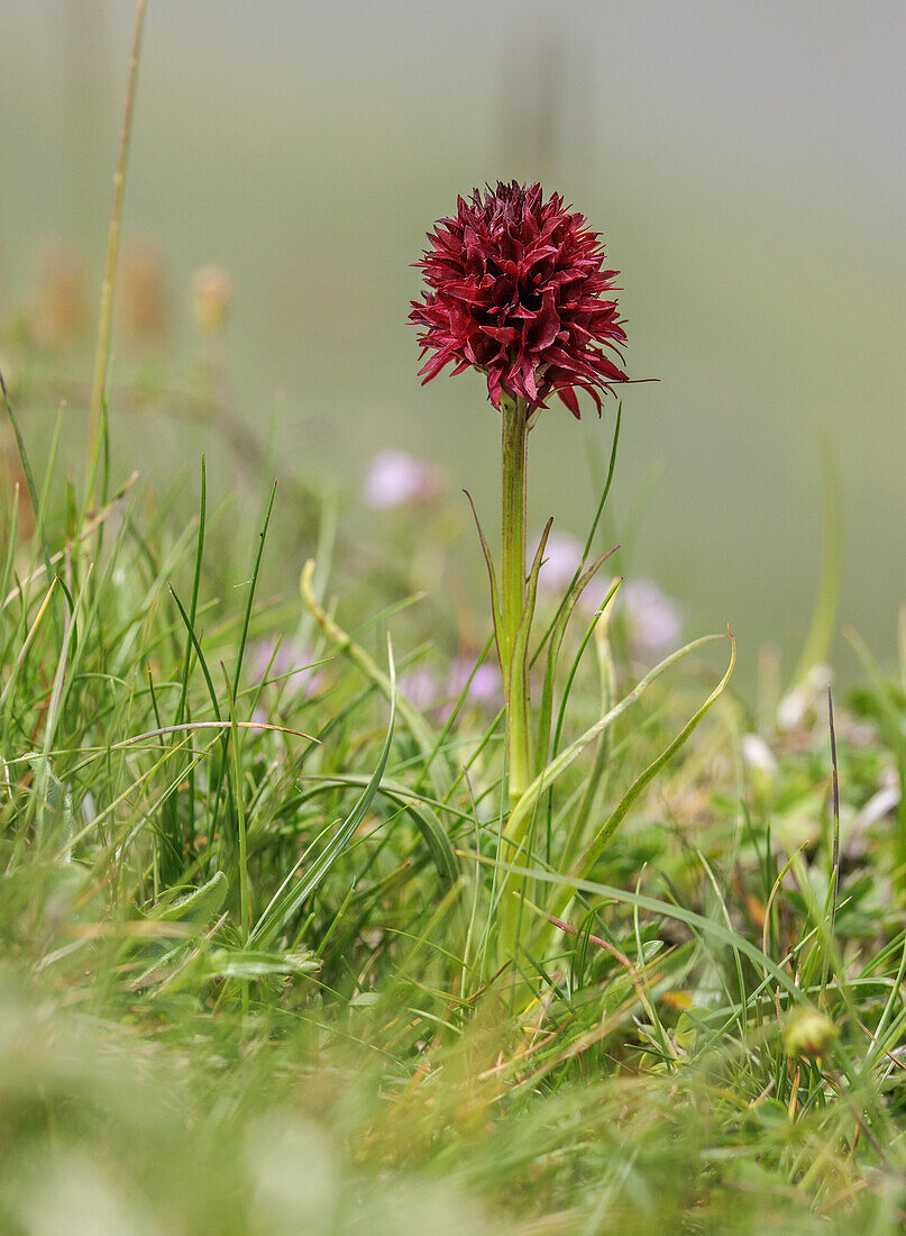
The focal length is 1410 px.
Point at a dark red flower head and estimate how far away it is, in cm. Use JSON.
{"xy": [520, 299], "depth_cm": 16.0}
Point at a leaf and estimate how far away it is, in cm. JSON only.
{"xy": [332, 848], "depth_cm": 16.5}
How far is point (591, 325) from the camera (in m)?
0.163
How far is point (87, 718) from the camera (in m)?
0.188
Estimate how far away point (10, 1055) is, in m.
0.128
